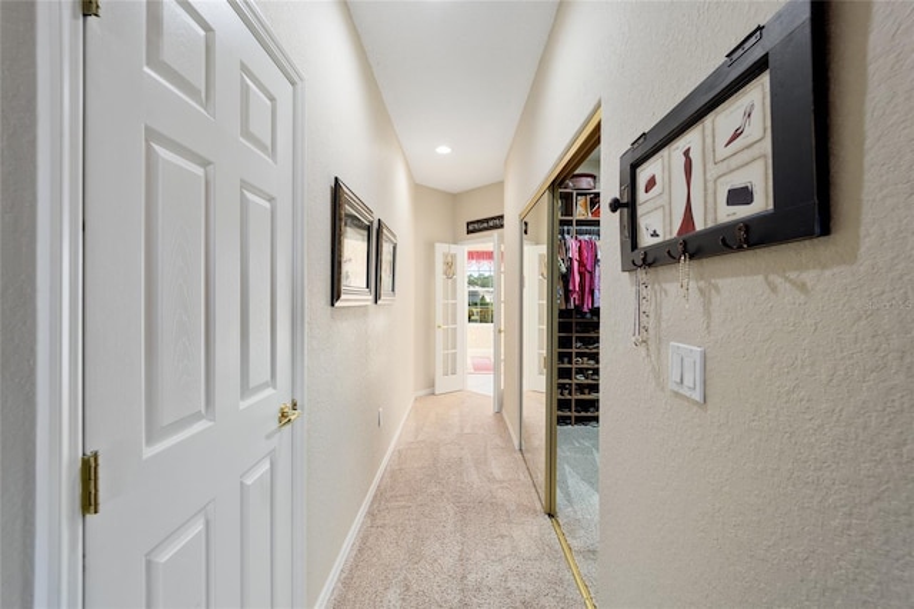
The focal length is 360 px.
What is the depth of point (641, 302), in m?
0.99
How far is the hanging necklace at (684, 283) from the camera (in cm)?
78.9
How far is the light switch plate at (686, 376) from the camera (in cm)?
78.2
